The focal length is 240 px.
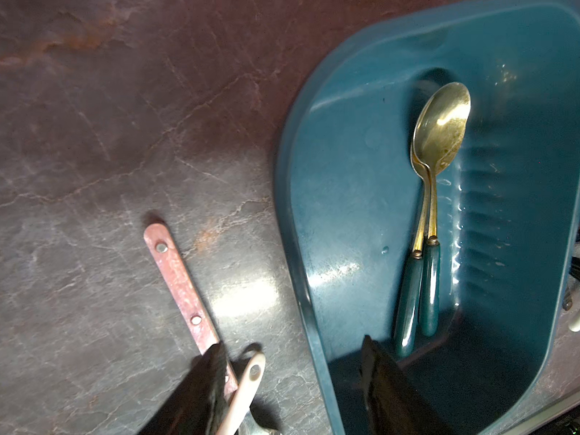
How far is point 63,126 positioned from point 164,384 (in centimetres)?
15.1

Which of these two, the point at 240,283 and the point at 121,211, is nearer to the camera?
the point at 121,211

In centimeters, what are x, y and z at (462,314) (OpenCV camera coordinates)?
(15.7, 8.3, 22.0)

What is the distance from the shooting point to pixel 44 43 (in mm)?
103

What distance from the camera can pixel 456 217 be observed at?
19.4 centimetres

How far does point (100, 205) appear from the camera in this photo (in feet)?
0.408

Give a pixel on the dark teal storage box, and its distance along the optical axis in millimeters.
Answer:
(345, 189), 161 millimeters

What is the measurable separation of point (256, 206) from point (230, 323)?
0.250ft

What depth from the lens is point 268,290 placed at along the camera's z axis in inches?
6.52

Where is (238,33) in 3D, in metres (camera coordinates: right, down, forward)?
(-0.025, -0.085, 0.121)

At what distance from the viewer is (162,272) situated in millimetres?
133

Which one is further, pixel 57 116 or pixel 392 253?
pixel 392 253

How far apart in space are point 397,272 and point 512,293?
0.084 meters

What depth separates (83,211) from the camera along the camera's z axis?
0.123m

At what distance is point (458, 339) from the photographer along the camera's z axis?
21.9cm

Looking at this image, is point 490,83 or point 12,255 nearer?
point 12,255

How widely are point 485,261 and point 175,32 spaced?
0.249 metres

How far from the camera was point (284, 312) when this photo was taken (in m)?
0.174
